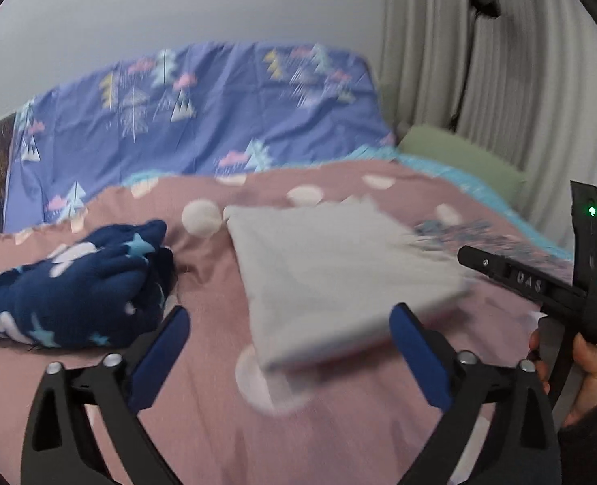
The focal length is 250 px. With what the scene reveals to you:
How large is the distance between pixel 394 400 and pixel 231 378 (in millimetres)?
127

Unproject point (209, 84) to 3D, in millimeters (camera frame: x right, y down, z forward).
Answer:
(-287, -511, 651)

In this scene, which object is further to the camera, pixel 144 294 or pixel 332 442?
pixel 144 294

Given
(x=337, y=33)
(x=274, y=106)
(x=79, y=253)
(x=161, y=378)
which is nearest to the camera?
(x=161, y=378)

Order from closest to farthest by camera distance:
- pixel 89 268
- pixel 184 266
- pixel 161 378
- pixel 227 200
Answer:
1. pixel 161 378
2. pixel 89 268
3. pixel 184 266
4. pixel 227 200

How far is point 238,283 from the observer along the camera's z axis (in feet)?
1.051

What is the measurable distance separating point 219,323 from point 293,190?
327 mm

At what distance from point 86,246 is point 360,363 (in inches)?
13.46

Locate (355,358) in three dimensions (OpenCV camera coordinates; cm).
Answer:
(4.7, 9.6, 18.6)

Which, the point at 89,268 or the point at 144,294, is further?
the point at 144,294

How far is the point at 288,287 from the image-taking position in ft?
0.712

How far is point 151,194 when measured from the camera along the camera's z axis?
1.344 ft

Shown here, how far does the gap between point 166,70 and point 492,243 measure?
1.021 metres

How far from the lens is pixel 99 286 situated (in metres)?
0.176

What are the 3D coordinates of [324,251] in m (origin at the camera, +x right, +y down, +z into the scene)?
(0.029, 0.010, 0.273)

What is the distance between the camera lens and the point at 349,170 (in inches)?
23.27

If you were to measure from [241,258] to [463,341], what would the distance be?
0.242m

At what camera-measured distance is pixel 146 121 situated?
595 mm

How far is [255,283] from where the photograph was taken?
0.210m

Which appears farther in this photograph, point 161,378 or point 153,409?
point 153,409

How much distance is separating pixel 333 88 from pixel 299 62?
0.549 feet

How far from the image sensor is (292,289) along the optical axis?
0.214 meters

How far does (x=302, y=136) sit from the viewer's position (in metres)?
0.786
